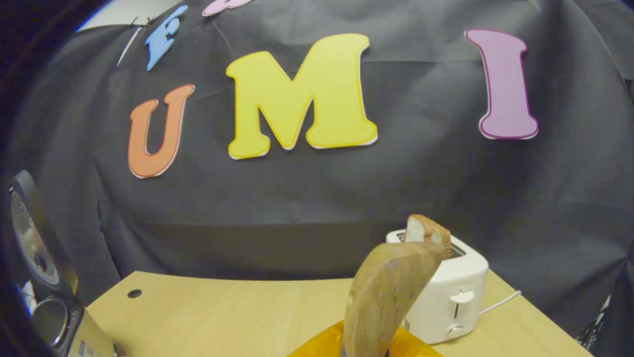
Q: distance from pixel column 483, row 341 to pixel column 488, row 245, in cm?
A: 29.6 centimeters
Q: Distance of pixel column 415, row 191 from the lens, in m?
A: 0.497 meters
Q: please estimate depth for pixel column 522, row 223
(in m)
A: 0.443 meters
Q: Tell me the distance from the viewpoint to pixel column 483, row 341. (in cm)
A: 25.5 centimeters
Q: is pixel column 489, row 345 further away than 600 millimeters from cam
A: Nope
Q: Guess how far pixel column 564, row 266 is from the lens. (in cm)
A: 37.1 centimeters
